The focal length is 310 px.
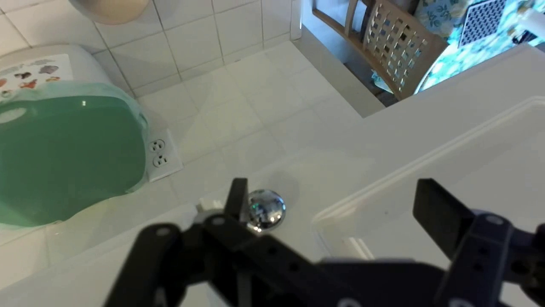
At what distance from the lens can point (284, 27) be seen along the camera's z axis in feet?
2.466

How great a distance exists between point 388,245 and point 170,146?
0.503 meters

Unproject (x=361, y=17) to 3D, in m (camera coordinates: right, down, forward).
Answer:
(0.468, -0.723, 1.657)

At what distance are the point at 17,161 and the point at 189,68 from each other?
38.3 centimetres

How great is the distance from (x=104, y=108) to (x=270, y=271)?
439mm

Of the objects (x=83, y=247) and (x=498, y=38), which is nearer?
(x=83, y=247)

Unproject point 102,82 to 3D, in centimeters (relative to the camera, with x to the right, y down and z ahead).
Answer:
(-27.4, -11.5, 50.2)

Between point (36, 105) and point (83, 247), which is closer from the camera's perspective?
point (36, 105)

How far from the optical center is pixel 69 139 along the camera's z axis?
440 millimetres

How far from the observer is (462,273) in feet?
0.264

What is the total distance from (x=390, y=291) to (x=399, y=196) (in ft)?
0.550

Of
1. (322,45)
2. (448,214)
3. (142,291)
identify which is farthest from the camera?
(322,45)

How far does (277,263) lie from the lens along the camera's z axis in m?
0.086

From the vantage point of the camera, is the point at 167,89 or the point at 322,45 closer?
the point at 167,89

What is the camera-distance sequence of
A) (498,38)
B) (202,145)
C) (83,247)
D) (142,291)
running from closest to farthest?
(142,291) < (83,247) < (202,145) < (498,38)

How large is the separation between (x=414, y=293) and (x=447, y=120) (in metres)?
0.235

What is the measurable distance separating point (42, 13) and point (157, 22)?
0.178 m

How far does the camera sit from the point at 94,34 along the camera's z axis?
557 millimetres

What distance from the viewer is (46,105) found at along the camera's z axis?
413 millimetres

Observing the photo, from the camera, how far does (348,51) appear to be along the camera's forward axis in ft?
6.904

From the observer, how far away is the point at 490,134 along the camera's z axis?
26.9cm

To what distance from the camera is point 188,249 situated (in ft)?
0.362

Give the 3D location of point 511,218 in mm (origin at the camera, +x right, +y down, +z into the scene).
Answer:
(172, 46, 226)
